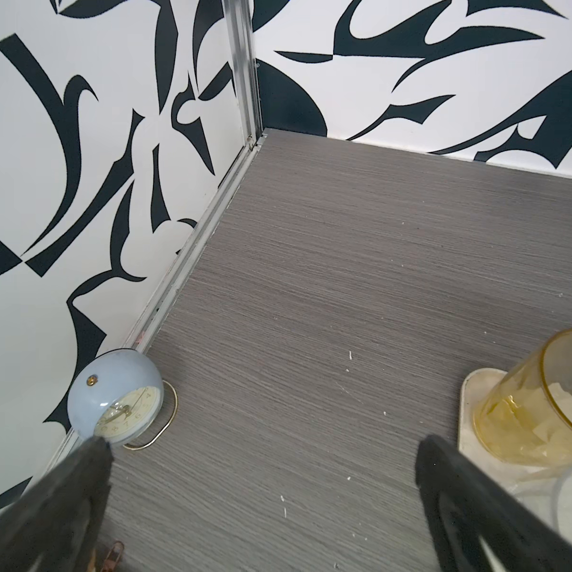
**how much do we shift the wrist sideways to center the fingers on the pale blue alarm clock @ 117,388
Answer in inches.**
Left 5.0 in

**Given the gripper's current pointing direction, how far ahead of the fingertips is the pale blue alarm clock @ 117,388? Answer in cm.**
15.7 cm

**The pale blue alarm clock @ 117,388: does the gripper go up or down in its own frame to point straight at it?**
Down

